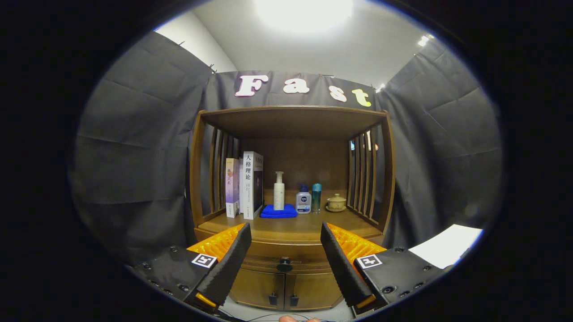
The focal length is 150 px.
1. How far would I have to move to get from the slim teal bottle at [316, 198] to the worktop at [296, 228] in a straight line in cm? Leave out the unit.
22.8
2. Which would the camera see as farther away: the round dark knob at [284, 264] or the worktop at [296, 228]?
worktop
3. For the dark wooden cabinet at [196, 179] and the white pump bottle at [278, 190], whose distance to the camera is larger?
white pump bottle
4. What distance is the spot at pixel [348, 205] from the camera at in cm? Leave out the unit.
64.9
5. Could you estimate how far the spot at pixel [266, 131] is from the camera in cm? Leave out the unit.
59.3
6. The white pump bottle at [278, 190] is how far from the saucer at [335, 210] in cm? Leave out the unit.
27.4
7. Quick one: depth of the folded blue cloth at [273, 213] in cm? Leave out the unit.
54.8
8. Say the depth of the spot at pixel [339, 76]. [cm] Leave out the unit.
139.2
